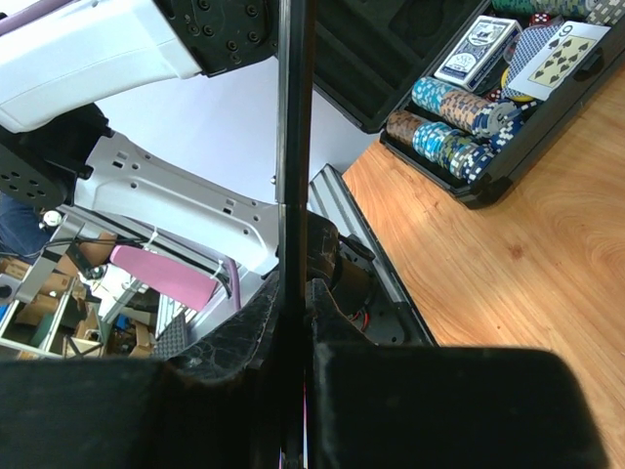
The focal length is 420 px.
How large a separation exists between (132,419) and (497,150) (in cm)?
45.0

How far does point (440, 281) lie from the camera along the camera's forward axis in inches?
17.67

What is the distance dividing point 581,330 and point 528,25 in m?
0.359

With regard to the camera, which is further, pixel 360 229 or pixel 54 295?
pixel 54 295

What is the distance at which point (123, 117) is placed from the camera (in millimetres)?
646

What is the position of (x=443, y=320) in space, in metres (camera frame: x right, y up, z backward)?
(0.133, -0.087, -0.423)

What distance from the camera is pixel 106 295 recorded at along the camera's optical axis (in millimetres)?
1314

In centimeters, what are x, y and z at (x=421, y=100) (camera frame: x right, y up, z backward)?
(14.1, 17.4, -54.0)

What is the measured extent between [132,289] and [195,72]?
1.170 m

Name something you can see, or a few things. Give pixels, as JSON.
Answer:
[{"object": "thin black shaft", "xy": [295, 147]}]

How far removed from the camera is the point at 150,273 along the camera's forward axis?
2.653 ft

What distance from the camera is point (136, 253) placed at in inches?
31.16

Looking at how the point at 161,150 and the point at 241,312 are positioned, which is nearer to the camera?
the point at 241,312

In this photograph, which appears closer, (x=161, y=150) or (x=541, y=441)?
(x=541, y=441)

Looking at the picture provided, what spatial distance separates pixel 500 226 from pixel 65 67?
1.297 feet

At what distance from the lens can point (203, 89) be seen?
64.6 centimetres

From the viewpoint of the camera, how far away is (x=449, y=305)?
0.427 meters

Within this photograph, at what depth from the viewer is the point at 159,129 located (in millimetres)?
669
